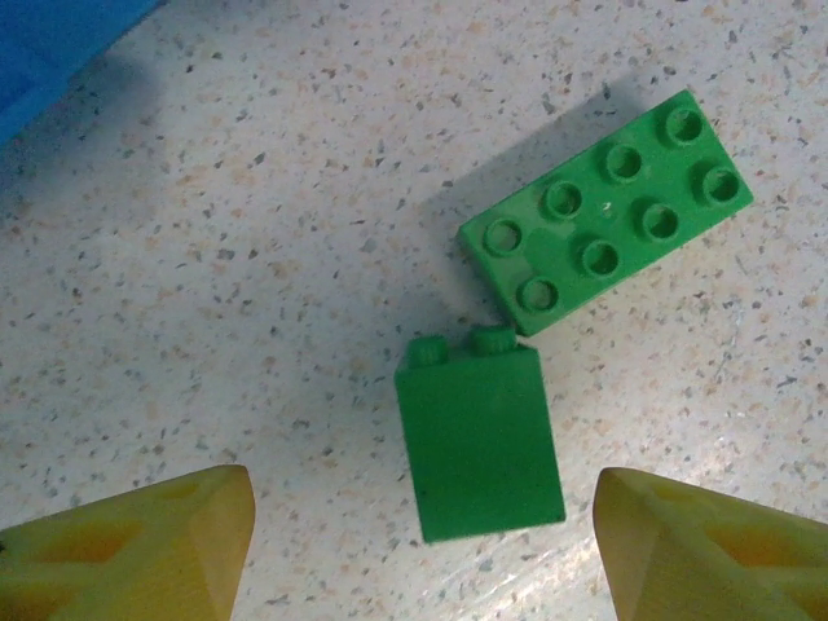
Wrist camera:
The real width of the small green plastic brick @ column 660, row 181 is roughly 30 mm.
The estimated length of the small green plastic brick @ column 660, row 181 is 63 mm.
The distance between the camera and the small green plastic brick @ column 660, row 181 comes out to 118 mm.
